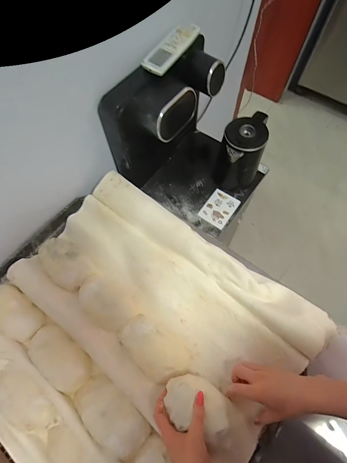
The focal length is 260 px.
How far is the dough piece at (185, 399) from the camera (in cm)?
40.6
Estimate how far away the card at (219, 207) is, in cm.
74.1
